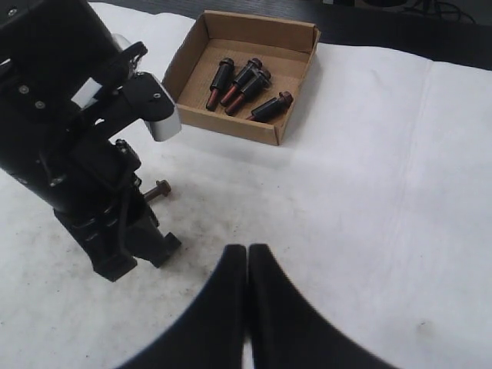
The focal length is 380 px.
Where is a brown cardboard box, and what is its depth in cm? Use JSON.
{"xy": [284, 44], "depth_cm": 48.4}
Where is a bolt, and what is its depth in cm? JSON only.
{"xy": [163, 188], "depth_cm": 41.1}
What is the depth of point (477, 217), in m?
0.359
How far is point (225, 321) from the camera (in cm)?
7.4
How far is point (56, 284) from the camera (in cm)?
39.3
